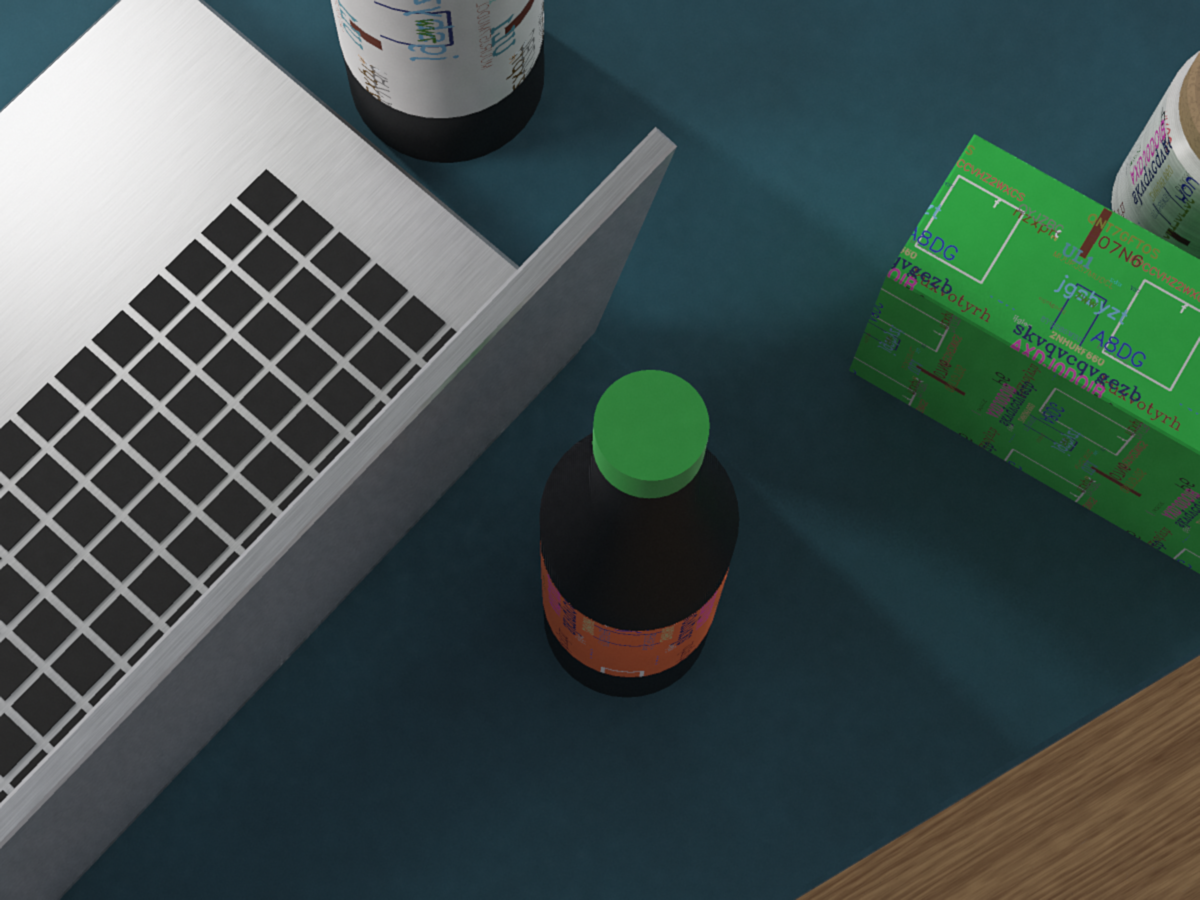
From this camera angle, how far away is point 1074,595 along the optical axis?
0.782 m

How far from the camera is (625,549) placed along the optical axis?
24.01 inches

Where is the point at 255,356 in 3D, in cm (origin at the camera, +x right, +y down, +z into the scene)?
(-12.7, -3.4, 79.1)

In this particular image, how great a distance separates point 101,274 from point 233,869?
0.736ft

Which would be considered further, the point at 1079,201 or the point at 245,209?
the point at 245,209

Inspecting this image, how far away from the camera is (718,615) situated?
77.8 centimetres

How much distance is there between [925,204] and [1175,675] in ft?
3.138

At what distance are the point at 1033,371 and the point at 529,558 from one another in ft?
0.639

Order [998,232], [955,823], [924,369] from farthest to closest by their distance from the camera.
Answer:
[955,823] > [924,369] > [998,232]

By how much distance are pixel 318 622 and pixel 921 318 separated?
23.6 cm

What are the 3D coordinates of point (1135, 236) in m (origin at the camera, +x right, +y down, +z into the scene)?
(0.178, -0.071, 0.717)

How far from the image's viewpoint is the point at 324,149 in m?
0.815

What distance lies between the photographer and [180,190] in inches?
31.86

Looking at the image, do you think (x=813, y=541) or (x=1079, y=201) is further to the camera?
(x=813, y=541)

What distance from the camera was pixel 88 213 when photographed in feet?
2.645

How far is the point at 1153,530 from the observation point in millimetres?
773

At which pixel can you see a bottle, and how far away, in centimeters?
(636,539), 60.5 centimeters

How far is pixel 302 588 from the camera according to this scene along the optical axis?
65.2 cm
